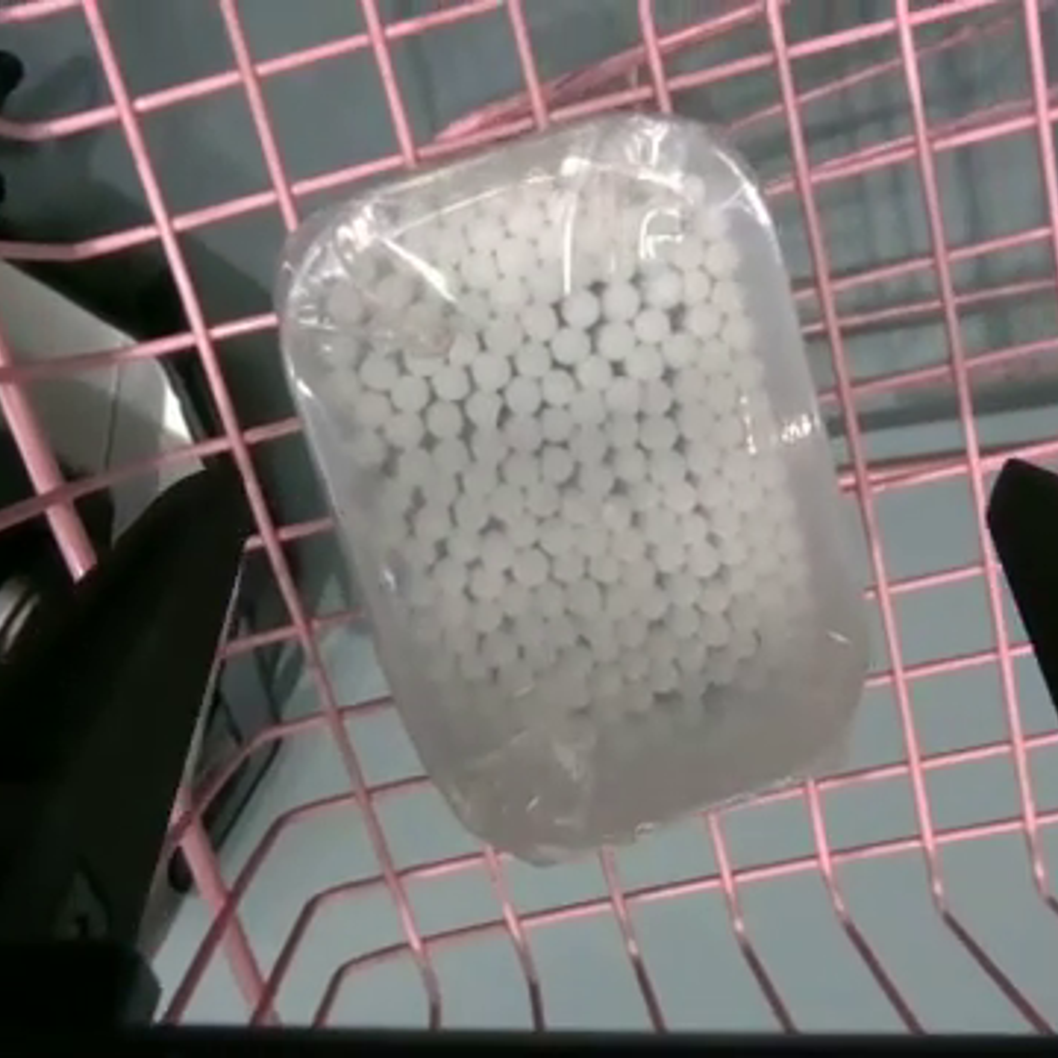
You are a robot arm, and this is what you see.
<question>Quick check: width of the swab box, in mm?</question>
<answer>63 millimetres</answer>
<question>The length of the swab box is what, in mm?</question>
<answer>90 millimetres</answer>
